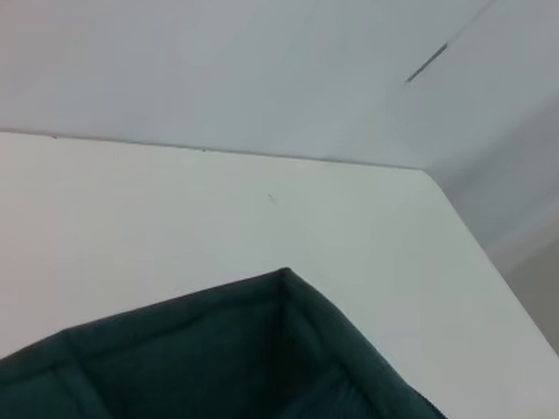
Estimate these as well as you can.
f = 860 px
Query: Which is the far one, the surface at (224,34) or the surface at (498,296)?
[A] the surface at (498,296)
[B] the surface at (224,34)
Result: [A] the surface at (498,296)
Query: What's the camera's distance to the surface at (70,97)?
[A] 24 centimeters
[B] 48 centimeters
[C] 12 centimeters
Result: [B] 48 centimeters
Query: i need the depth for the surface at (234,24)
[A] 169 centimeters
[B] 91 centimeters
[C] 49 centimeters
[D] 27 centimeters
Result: [C] 49 centimeters
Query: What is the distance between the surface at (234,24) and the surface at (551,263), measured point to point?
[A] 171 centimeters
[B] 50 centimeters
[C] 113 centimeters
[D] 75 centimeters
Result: [C] 113 centimeters
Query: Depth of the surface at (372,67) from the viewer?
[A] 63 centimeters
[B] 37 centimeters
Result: [A] 63 centimeters
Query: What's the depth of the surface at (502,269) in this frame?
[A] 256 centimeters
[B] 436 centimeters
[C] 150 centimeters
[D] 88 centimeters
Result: [C] 150 centimeters
